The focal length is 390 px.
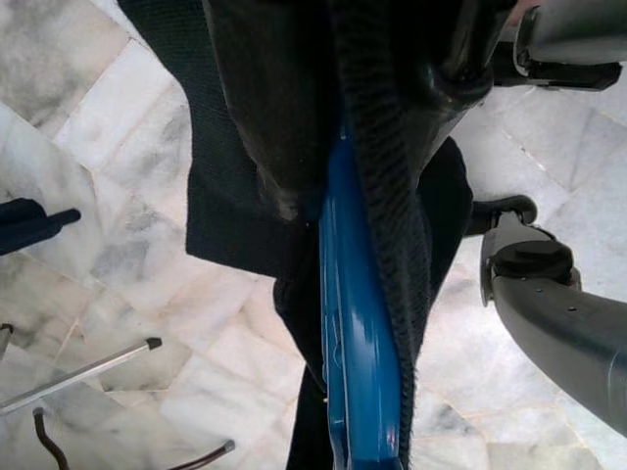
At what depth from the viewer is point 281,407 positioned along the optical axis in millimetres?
988

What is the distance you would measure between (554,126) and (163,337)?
3.166ft

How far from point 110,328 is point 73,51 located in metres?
0.655

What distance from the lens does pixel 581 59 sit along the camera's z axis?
337mm

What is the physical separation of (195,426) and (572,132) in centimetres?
111.4

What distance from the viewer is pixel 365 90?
0.067 meters

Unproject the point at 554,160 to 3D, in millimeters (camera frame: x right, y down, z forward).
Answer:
(424, -143, 681)

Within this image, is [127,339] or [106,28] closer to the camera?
[106,28]

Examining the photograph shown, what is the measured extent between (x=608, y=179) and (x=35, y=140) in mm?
1172

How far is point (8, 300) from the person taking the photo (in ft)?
3.384

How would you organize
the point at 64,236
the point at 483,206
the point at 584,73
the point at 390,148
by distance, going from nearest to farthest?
the point at 390,148, the point at 584,73, the point at 483,206, the point at 64,236

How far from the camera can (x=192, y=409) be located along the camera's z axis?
3.416 ft

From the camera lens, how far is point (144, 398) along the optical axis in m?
1.057

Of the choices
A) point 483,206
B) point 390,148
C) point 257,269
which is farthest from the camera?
point 483,206

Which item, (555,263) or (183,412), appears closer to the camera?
(555,263)

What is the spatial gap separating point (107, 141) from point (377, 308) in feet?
3.062

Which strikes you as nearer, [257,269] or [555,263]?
[257,269]

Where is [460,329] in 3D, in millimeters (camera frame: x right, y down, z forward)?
(310, 187, 817)

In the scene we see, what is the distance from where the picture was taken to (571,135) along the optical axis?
2.175 ft

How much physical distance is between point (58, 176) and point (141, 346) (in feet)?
1.468

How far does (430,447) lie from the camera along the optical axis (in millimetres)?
936

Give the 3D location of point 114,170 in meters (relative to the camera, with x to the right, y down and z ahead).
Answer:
(-0.446, -0.157, 0.859)

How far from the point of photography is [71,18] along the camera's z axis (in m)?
0.771
